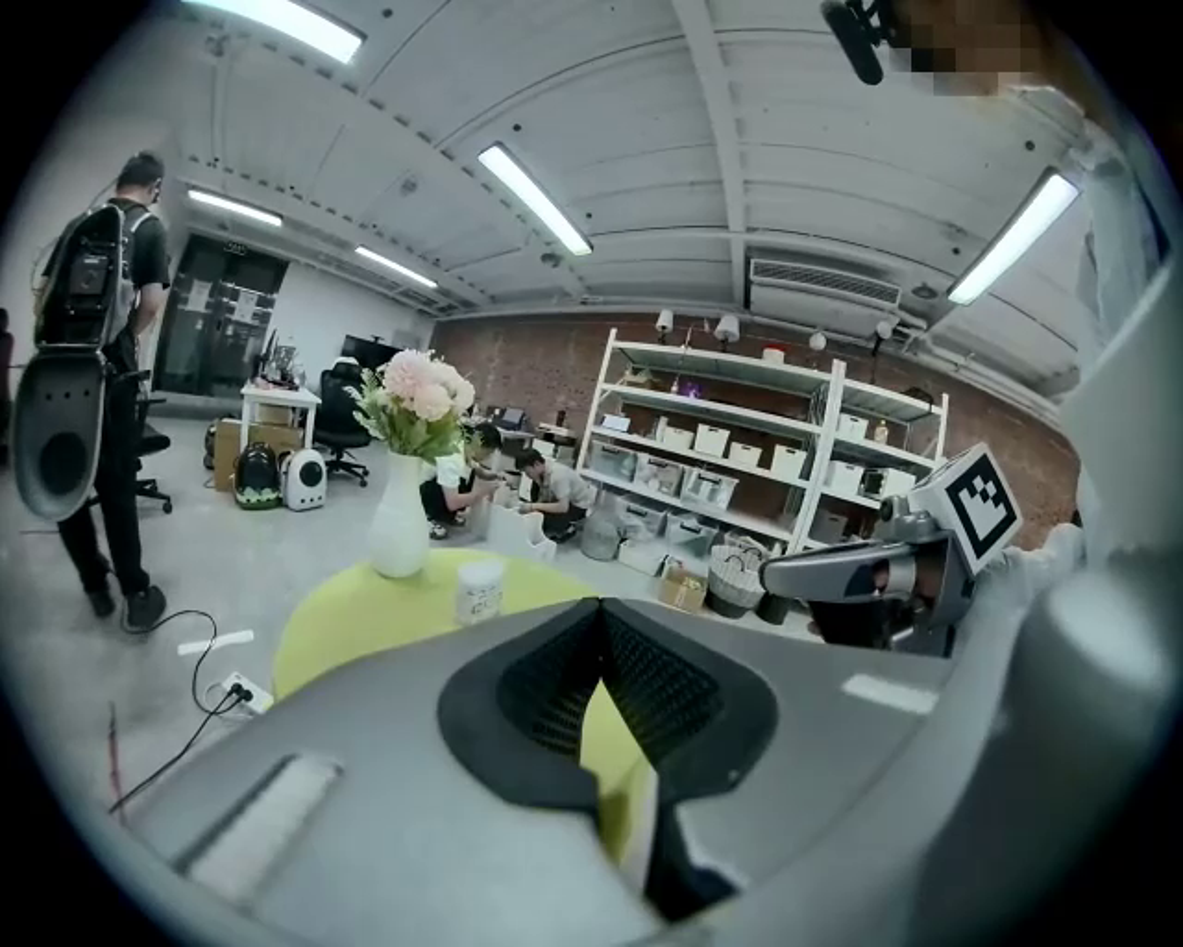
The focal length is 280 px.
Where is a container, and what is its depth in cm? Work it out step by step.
Pixel: (708, 489)
Edges: (684, 482), (730, 494)
Size in the image = √((730 - 684)² + (494 - 482)²) = 48 px
Physical size ≈ 38.2 cm
Depth = focal length × physical size / size in the image = 280 × 38.2 / 48 = 222.8 cm
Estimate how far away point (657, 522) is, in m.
2.334
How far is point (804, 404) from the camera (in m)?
2.268
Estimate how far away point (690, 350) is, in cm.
220.8
